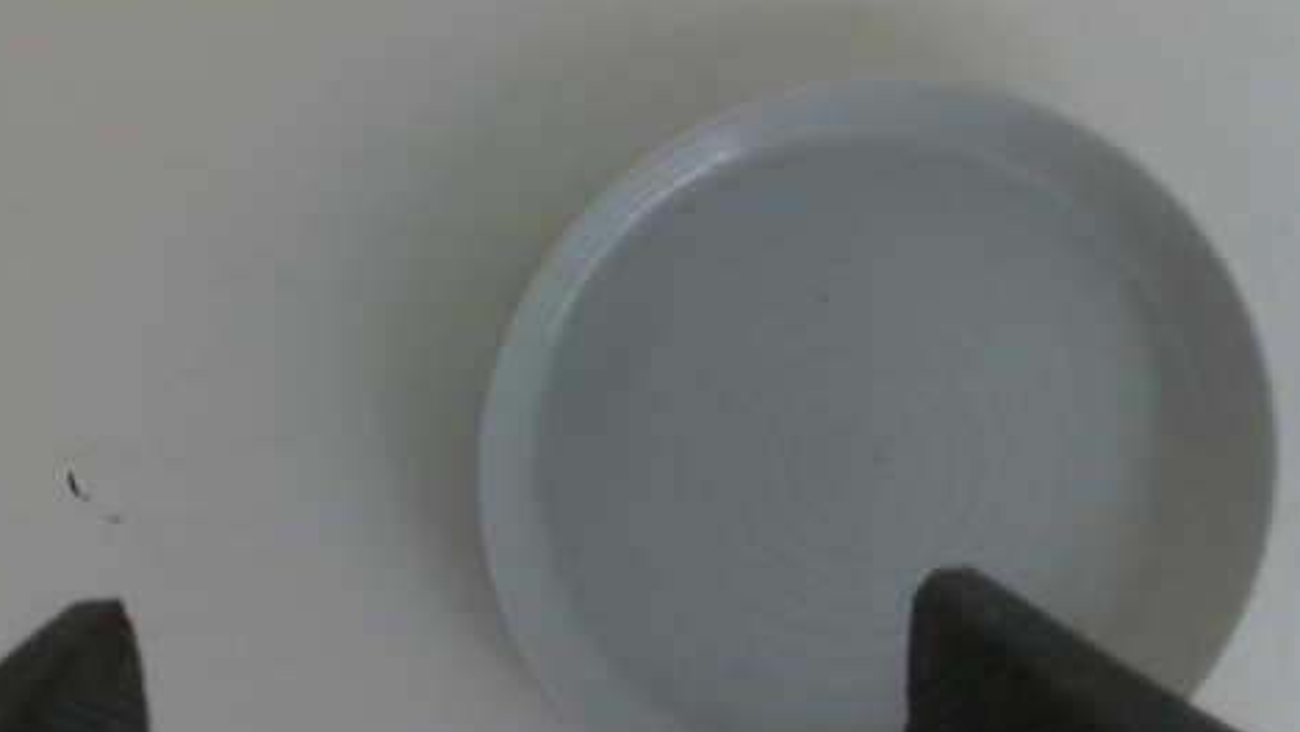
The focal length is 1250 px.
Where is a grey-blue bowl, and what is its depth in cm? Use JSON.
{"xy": [877, 458], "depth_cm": 28.5}
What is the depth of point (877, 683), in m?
0.28
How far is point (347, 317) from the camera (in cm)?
30.3
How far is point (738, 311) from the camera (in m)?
0.29
